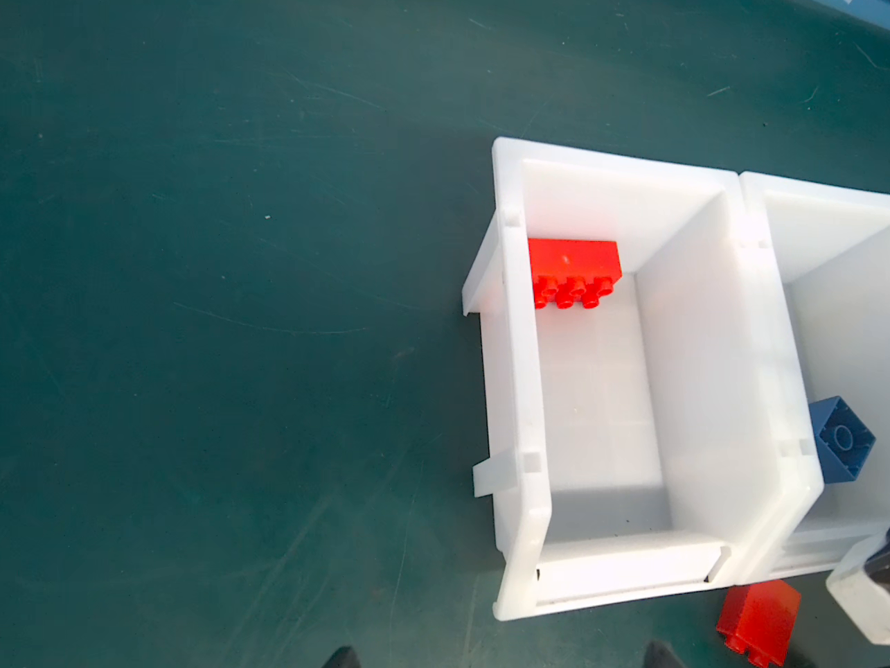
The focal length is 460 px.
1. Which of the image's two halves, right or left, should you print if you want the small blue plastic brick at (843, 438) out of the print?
left
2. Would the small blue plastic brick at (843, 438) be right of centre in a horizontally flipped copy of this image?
no
